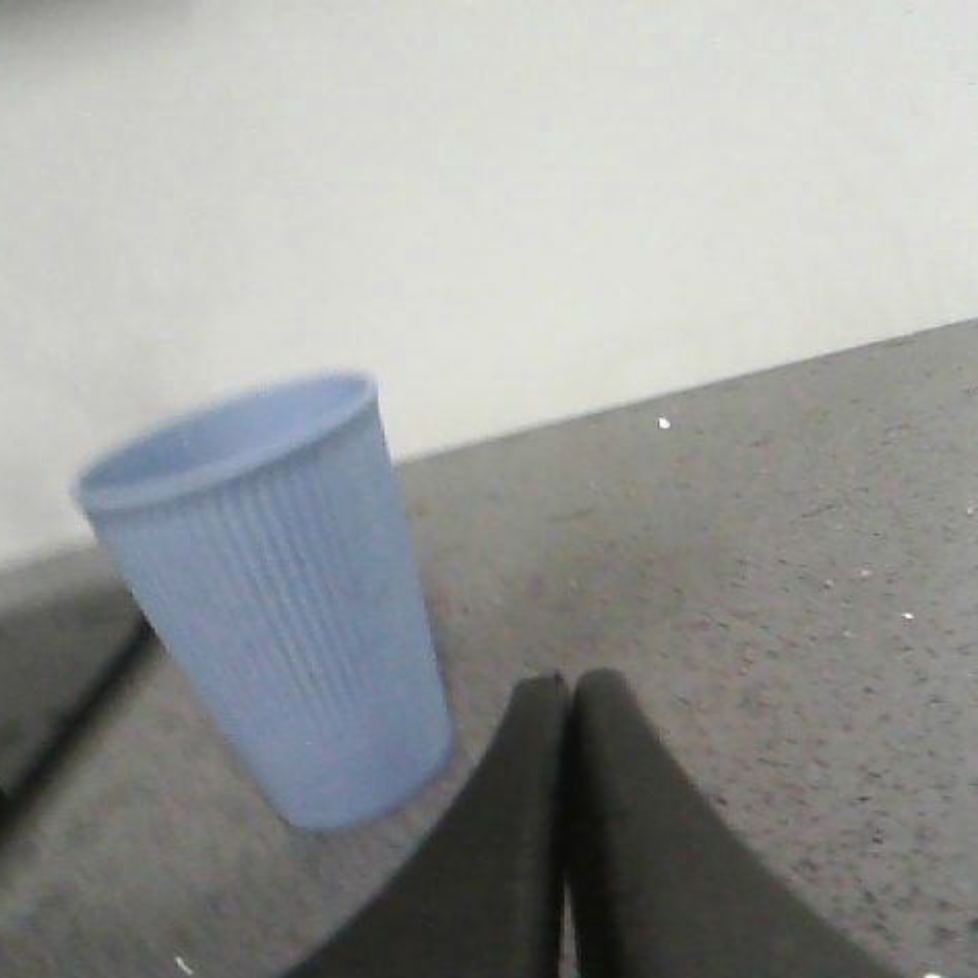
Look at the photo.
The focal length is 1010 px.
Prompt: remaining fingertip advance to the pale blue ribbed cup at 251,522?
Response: 4.8 inches

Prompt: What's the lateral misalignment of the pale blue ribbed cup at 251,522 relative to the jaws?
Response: 3.0 inches to the left

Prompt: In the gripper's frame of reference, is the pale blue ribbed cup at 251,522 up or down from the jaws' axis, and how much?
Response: 0.9 inches down

